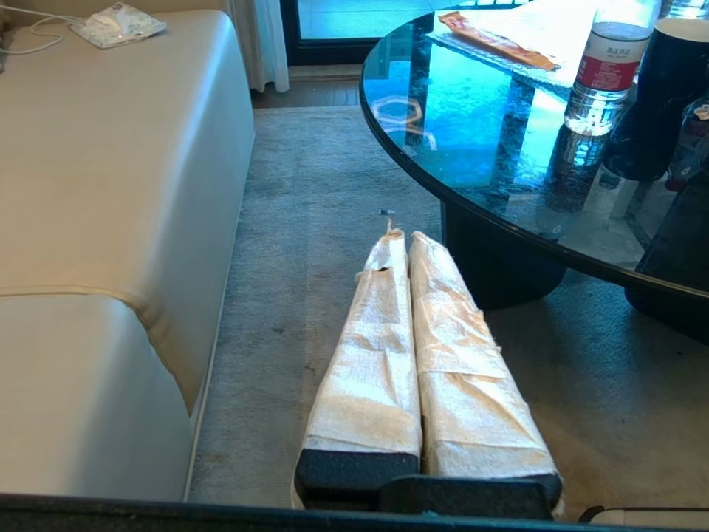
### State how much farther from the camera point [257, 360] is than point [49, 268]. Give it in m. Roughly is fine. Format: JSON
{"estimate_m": 0.42}

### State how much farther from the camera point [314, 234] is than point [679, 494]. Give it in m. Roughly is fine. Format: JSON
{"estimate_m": 0.45}

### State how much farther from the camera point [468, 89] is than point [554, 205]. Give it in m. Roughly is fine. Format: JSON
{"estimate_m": 0.21}

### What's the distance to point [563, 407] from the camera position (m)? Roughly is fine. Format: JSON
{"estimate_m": 0.81}

